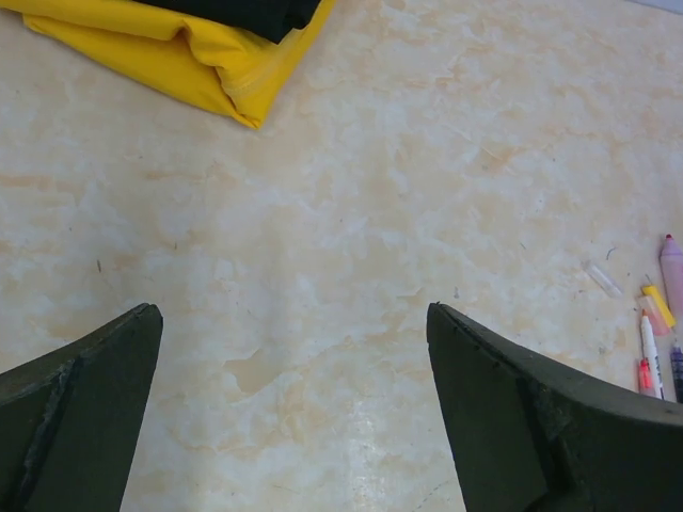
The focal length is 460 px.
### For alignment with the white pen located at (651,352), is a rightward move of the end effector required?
yes

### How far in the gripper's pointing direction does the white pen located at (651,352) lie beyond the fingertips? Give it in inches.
5 inches

